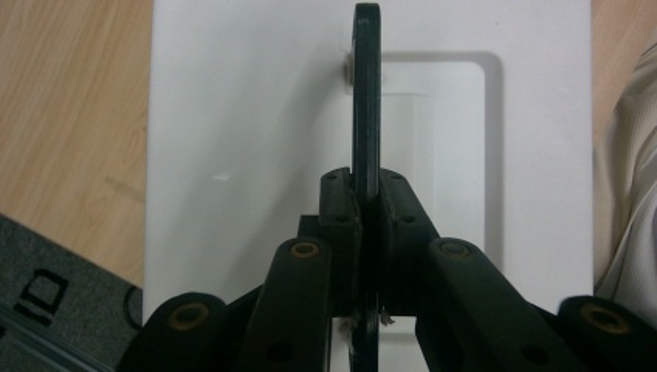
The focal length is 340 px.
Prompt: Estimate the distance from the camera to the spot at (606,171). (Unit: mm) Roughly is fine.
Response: approximately 355 millimetres

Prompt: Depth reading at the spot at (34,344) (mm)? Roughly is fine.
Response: approximately 1020 millimetres

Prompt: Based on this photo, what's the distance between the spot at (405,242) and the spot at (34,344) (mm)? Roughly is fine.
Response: approximately 1394 millimetres

